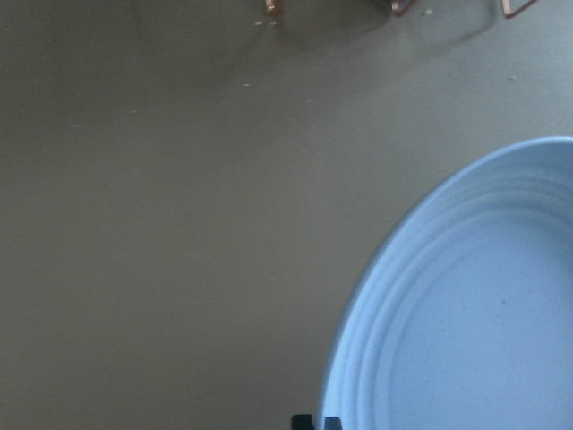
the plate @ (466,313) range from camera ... 0.19 m
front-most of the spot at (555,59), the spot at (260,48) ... the spot at (260,48)
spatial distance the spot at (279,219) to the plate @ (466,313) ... 0.11 m
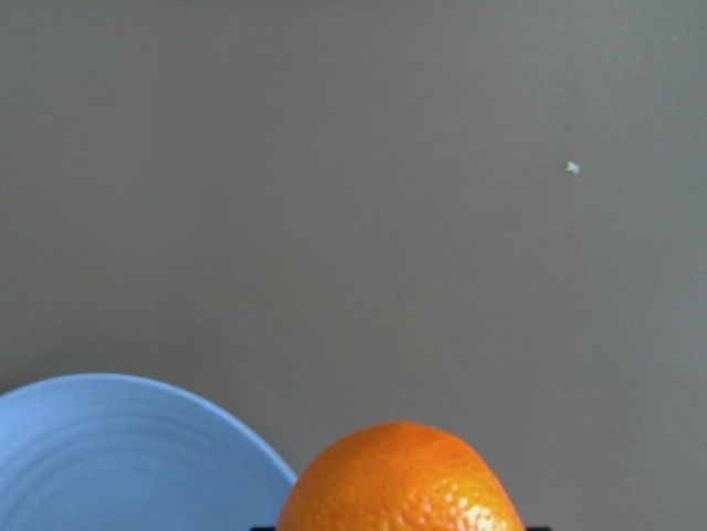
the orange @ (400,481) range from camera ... 0.12 m
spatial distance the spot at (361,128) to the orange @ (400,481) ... 0.17 m
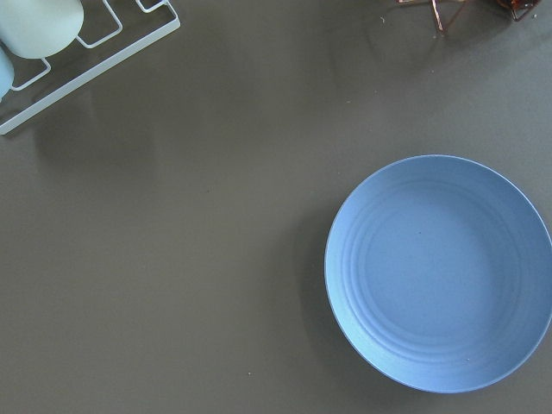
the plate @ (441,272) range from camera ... 0.41 m
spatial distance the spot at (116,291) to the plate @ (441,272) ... 0.33 m
